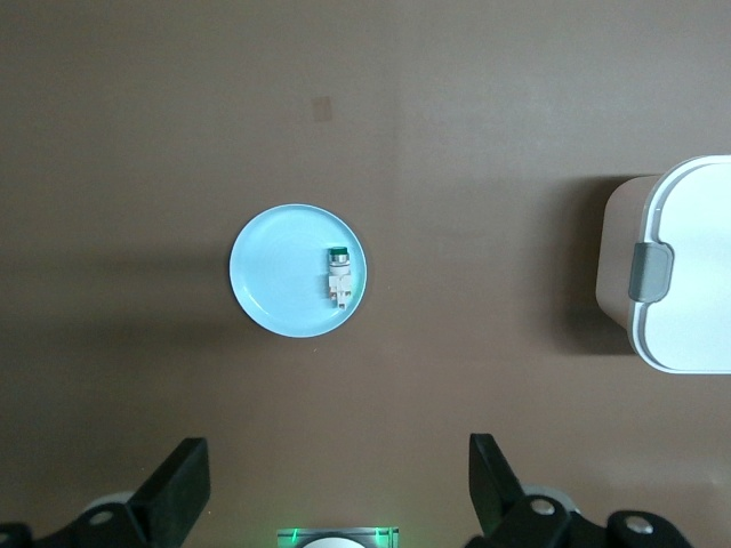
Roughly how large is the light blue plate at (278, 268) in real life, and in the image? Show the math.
Real size ≈ 18.5 cm
Edges: (230, 271), (366, 271)
Size in pixels = 366 − 230 = 136 px
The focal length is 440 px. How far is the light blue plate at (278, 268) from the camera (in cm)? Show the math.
Distance = focal length × real size ÷ size in pixels = 440 × 18.5 ÷ 136 = 59.9 cm
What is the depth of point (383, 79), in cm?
55.9
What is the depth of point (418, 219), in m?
0.600
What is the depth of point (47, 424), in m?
0.661
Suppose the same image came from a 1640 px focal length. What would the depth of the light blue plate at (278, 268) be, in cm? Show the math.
Distance = focal length × real size ÷ size in pixels = 1640 × 18.5 ÷ 136 = 223.1 cm
